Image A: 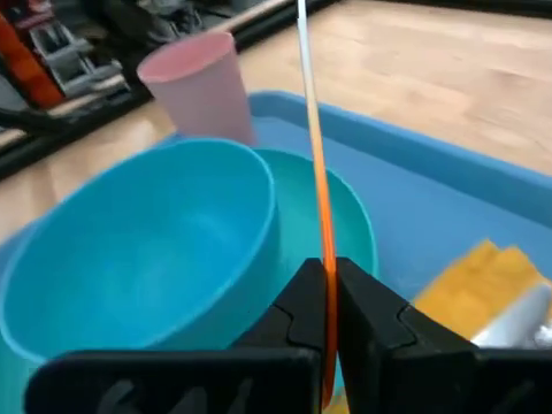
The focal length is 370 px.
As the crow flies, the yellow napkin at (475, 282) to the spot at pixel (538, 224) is 6.2 cm.
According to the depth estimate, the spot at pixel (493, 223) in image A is 22.6 cm from the camera.
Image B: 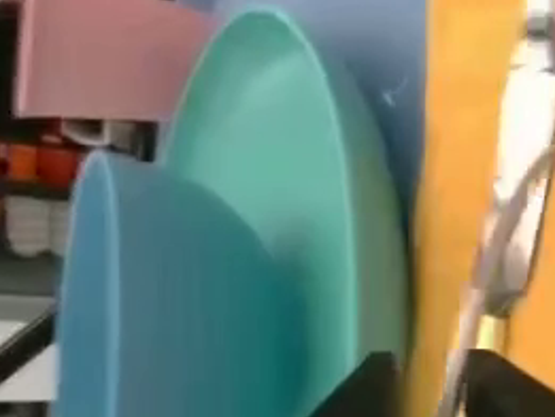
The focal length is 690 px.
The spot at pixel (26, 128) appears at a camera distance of 53.1 cm.
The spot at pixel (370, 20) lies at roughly 25.5 cm from the camera.
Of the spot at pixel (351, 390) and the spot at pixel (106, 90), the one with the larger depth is the spot at pixel (106, 90).
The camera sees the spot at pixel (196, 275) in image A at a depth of 25.3 cm.
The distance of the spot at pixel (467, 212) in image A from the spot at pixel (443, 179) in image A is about 3.4 cm.
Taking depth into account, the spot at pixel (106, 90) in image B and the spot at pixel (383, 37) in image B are 17.1 cm apart.
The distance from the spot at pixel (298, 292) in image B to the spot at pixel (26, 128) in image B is 34.9 cm.
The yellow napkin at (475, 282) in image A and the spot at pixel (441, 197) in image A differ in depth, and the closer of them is the yellow napkin at (475, 282) in image A.
